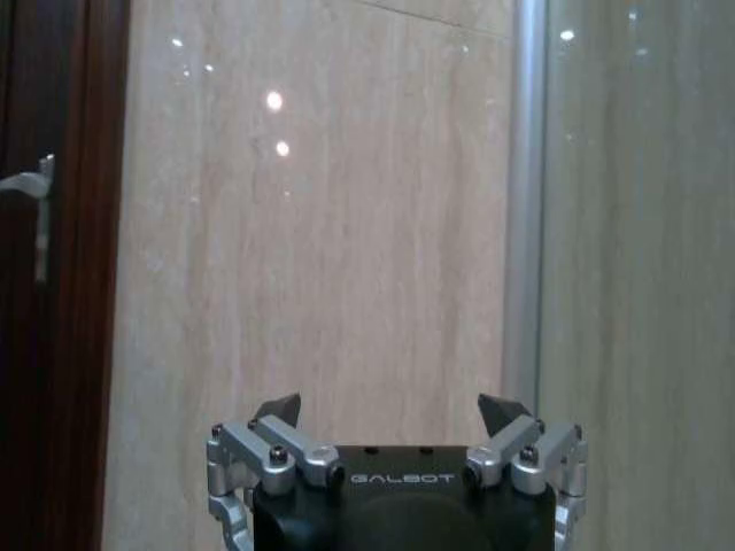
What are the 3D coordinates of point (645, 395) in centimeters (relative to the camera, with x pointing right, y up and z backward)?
(42.8, -13.4, -59.1)

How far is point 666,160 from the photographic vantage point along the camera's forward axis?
607 mm

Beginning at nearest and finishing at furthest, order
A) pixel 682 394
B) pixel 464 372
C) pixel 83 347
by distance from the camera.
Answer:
pixel 83 347
pixel 464 372
pixel 682 394

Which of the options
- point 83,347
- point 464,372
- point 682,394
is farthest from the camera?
point 682,394

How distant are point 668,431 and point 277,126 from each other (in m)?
0.690

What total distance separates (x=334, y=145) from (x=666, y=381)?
1.929 feet

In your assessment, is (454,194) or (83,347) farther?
(454,194)

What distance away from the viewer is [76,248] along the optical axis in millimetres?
417

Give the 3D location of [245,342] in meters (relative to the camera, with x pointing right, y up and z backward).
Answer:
(-0.163, -0.057, -0.472)

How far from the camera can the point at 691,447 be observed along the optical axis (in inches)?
23.90

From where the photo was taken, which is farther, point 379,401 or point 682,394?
point 682,394

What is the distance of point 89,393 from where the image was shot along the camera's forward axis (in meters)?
0.416

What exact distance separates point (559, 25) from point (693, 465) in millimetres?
560

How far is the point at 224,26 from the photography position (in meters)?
0.471

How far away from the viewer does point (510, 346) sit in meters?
0.525

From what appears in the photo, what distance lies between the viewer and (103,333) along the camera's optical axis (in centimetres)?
41.9

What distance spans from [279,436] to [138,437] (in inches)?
15.86

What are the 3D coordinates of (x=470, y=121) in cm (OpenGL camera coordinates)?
(13.7, 17.4, -53.9)

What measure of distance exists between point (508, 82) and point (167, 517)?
63.3 cm

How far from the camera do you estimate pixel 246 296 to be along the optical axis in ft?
1.551

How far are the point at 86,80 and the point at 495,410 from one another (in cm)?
50.4

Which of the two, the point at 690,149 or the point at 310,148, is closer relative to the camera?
the point at 310,148

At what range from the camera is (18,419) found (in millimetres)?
505
